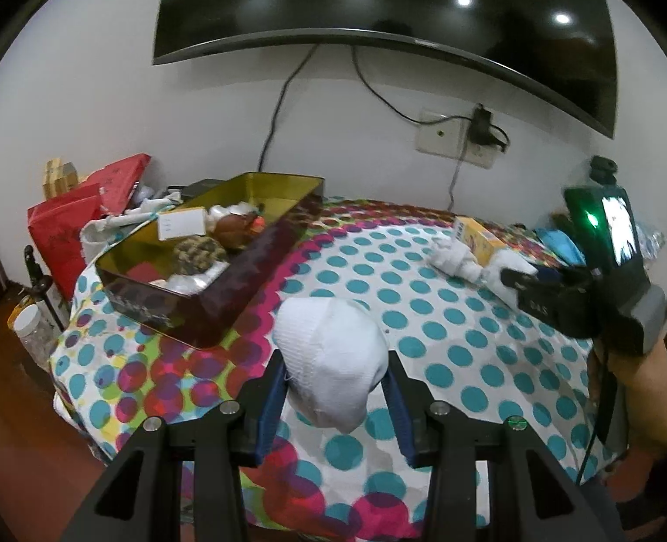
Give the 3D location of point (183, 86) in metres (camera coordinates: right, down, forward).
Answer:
(-0.320, -0.402, 0.406)

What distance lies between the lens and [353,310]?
0.115 m

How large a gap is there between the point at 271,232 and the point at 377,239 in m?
0.170

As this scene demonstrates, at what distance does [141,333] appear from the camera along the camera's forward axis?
7.58 inches

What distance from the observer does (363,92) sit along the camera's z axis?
0.417 m

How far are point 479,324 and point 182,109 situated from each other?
655mm

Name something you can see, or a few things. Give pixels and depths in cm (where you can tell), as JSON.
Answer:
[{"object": "jar", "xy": [29, 328]}, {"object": "TV", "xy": [382, 27]}, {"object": "white sock ball", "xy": [335, 354], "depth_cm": 9.8}, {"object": "gold tin box", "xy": [217, 258], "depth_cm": 22.9}]

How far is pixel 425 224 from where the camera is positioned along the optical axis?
44.4 centimetres

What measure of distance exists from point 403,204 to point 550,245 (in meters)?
0.345

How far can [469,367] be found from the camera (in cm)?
19.4

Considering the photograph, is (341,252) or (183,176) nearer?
(341,252)

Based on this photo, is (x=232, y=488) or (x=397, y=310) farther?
(x=397, y=310)

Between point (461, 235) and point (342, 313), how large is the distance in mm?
299

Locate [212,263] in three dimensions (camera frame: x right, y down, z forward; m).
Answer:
(-0.109, -0.008, 0.224)

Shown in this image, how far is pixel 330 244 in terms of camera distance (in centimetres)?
35.4

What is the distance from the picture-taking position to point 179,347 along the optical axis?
188mm

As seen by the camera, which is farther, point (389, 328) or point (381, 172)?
point (381, 172)

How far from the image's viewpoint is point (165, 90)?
40.6 cm
